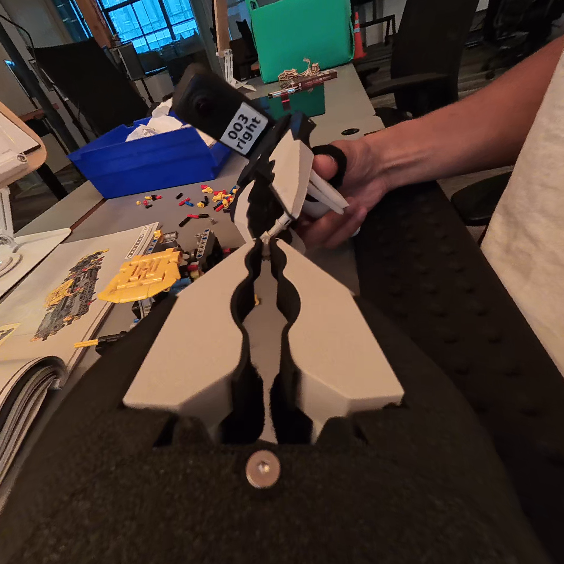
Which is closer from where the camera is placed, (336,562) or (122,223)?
(336,562)

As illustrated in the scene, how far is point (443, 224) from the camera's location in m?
0.273

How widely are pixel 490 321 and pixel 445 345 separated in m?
0.036

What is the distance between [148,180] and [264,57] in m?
1.024

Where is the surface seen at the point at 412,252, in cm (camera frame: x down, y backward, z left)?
(-2.6, -25.5, -11.2)

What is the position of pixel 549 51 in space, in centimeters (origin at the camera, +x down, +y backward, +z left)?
(-21.2, -26.5, -24.3)

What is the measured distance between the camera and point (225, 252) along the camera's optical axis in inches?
13.09

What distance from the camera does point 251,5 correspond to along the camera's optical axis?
3.889ft

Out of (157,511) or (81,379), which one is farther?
(81,379)

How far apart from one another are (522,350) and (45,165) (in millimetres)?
2769

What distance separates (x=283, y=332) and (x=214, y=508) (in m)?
0.196

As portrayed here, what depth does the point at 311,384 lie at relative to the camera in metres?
0.070

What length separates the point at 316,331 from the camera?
0.084 metres

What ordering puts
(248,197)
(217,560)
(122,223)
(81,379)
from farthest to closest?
(122,223)
(248,197)
(81,379)
(217,560)

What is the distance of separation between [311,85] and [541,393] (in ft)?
3.791

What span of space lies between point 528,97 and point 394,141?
0.120 m

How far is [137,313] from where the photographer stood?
0.904 ft

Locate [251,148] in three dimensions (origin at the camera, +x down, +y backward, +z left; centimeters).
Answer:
(-13.0, -27.2, 3.0)

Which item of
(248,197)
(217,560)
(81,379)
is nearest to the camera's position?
(217,560)

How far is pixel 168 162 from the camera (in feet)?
1.708

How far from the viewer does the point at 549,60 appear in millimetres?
260

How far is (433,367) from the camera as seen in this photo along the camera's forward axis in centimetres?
7.5
